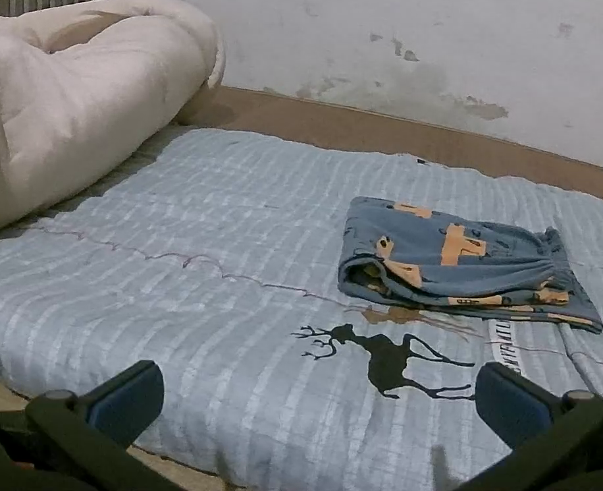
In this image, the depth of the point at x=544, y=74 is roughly 138.4 cm.
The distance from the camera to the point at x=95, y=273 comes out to 36.9 cm.
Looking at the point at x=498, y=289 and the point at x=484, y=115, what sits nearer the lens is the point at x=498, y=289.
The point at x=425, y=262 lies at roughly 41.2 cm from the camera.
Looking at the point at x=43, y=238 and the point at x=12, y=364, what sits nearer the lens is the point at x=12, y=364.
